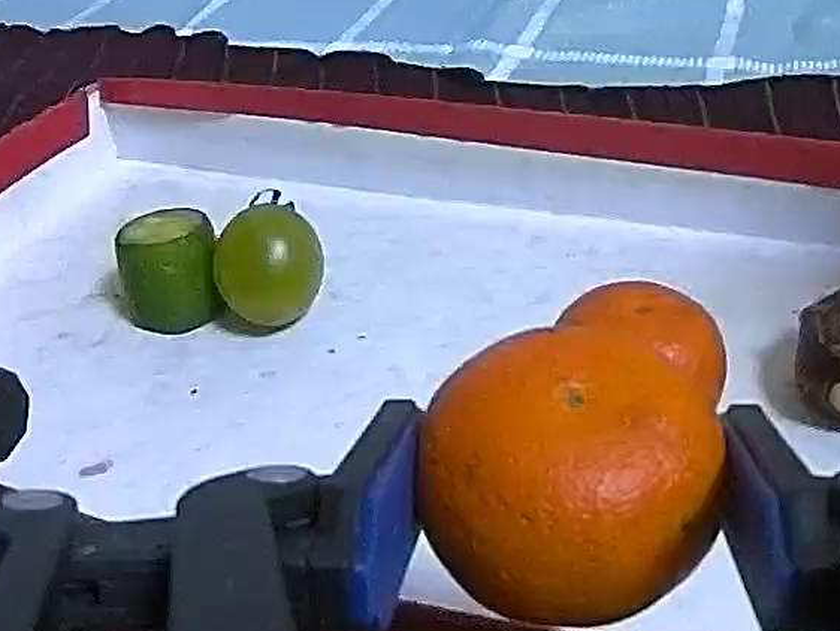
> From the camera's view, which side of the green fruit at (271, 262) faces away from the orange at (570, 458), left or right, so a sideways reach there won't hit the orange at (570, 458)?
left
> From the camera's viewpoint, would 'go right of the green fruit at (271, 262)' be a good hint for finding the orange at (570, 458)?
yes
